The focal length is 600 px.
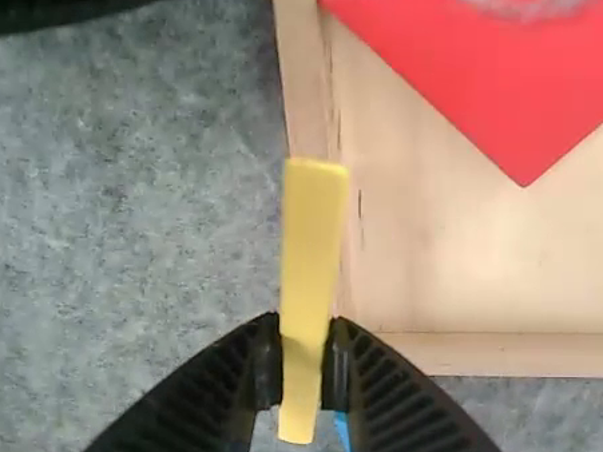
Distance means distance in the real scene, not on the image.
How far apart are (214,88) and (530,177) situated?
0.083 meters

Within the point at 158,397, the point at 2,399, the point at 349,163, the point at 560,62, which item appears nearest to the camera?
the point at 158,397

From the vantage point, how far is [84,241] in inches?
7.33

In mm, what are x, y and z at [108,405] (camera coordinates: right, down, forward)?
(-68, 64, 218)

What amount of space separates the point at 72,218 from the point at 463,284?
0.116 m

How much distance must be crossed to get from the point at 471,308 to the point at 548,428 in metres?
0.057

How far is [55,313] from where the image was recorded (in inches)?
7.91

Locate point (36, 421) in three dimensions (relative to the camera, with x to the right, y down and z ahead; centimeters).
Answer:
(-9.6, 7.2, 22.6)

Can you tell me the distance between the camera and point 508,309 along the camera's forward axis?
173mm

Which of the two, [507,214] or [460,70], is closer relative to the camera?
[460,70]

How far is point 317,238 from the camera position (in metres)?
0.100

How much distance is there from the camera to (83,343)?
0.673 feet

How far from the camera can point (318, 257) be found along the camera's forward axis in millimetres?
102

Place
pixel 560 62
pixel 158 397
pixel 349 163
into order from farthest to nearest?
pixel 349 163 > pixel 560 62 > pixel 158 397

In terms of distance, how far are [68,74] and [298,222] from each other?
0.095 m

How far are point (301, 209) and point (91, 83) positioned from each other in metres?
0.092

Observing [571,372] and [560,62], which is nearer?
[560,62]

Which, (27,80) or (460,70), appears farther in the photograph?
(27,80)

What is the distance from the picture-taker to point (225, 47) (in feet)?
0.502

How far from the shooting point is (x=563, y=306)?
17.0cm

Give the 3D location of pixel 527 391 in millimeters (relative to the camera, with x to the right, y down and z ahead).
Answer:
(72, 53, 189)

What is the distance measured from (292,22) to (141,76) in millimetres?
45

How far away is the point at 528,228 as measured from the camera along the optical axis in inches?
6.32
